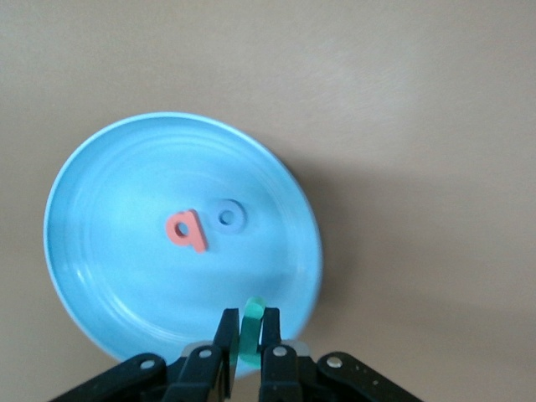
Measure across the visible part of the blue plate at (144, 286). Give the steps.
Real size ≈ 19.2 cm
Edges: (46, 260), (310, 208)
Size in pixels = √((310 - 46)² + (260 - 208)²) = 269 px
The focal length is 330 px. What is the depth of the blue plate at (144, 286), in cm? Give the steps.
Distance from the camera = focal length · real size / size in pixels = 330 · 19.2 / 269 = 23.6 cm
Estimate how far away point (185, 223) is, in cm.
23.6
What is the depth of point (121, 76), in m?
0.23
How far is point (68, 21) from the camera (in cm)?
22.1
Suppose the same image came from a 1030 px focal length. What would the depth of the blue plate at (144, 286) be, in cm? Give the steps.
Distance from the camera = focal length · real size / size in pixels = 1030 · 19.2 / 269 = 73.5 cm
